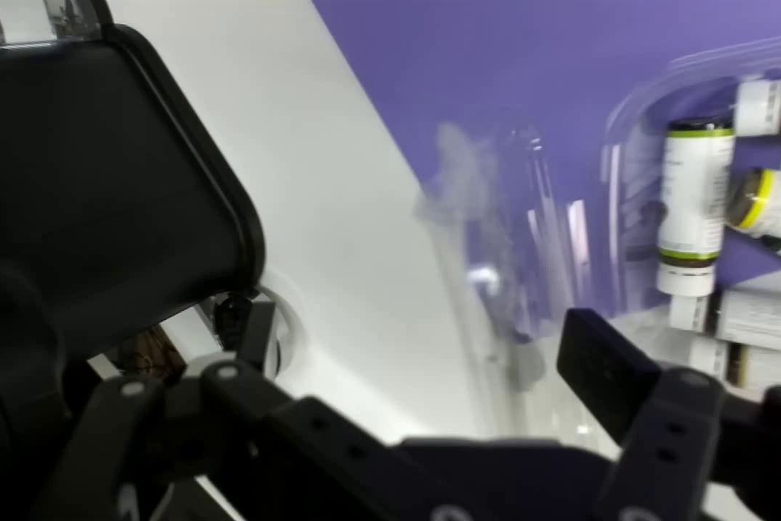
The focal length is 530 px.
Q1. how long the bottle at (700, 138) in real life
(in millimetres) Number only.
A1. 79

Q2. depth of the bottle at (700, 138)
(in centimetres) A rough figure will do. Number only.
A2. 22

